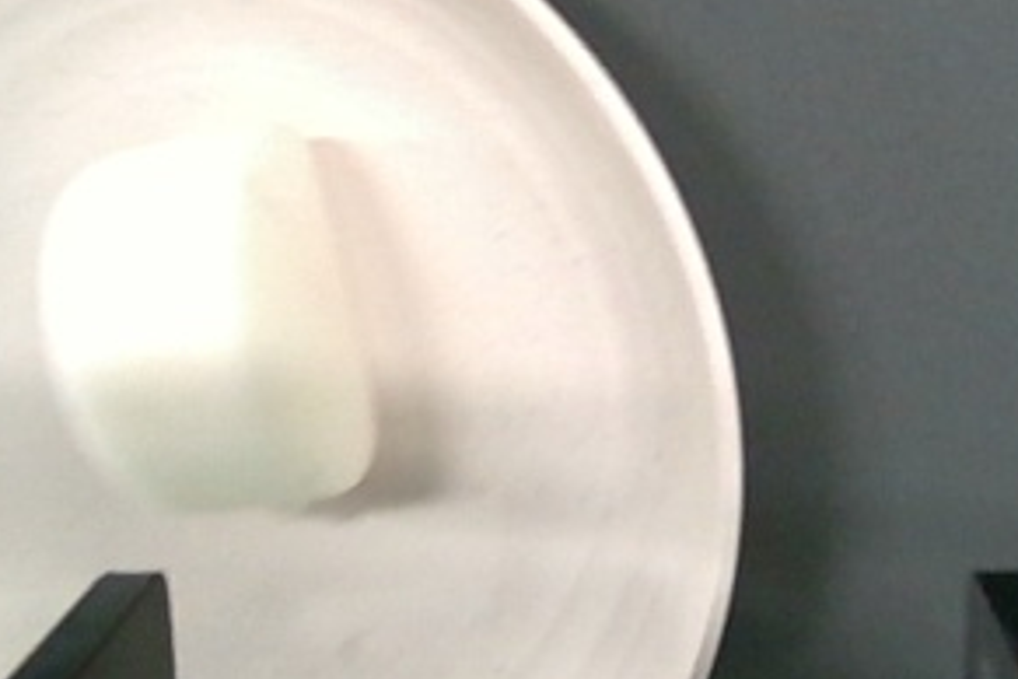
From the image, the width of the bun @ (x=204, y=323) is estimated at 4.8 cm.
As the crow flies, the bun @ (x=204, y=323) to the plate @ (x=519, y=348) is 5.4 cm.
As far as I can tell, the bun @ (x=204, y=323) is 20.4 cm from the camera.
The plate @ (x=519, y=348) appears at a camera distance of 23.1 cm.
